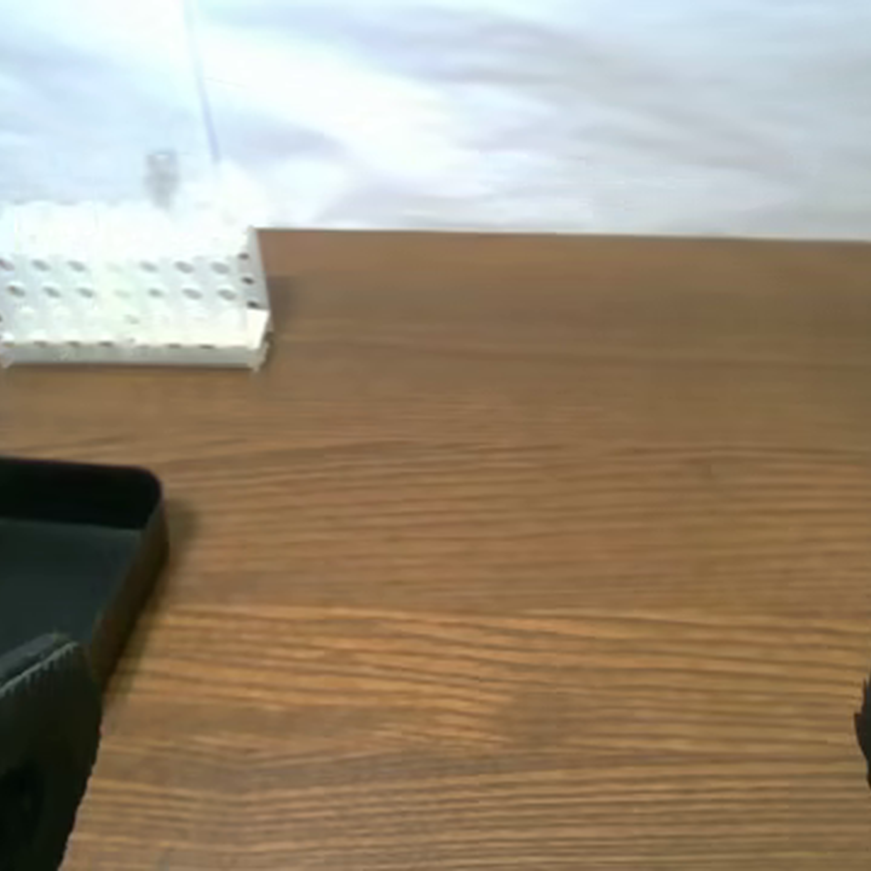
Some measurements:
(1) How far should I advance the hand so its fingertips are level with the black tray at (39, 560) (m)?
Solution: About 0.25 meters
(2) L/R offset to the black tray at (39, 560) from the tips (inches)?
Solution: 9 inches to the left
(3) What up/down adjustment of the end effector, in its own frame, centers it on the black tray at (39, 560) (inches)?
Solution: 7 inches down
